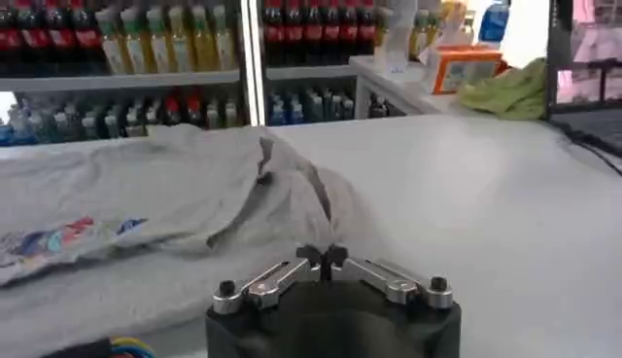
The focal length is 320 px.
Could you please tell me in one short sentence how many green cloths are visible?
There is one green cloth.
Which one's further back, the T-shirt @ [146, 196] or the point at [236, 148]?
the point at [236, 148]
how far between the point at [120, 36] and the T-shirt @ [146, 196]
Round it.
0.98 metres
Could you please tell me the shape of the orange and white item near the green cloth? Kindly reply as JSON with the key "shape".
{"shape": "rectangular box"}
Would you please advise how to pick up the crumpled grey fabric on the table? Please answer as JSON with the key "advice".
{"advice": "Pinch a raised fold gently and lift slowly so the fabric does not slip or snag."}
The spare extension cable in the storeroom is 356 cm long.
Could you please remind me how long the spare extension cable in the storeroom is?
It is 356 cm long.
